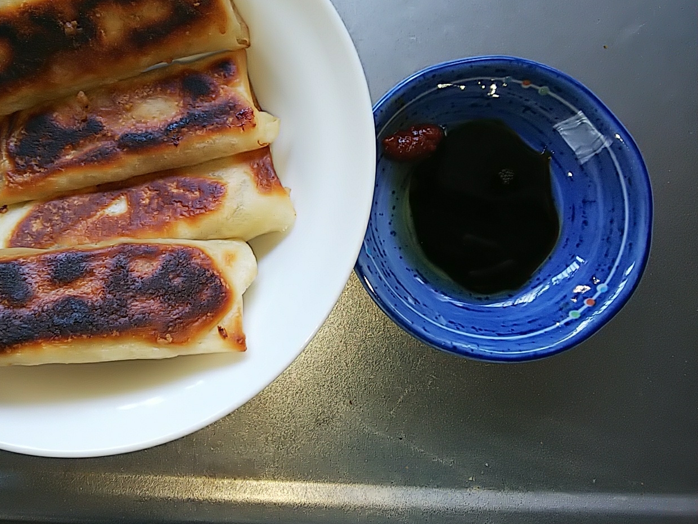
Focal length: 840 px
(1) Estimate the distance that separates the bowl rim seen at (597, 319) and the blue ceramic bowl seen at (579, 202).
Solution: Around 48 mm, point to point.
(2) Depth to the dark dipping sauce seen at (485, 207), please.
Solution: Approximately 332 mm.
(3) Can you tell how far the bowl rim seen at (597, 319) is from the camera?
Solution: Looks like 300 mm.
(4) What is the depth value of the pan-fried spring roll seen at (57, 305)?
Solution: I'd estimate 284 mm.
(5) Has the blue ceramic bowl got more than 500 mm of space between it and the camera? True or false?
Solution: false
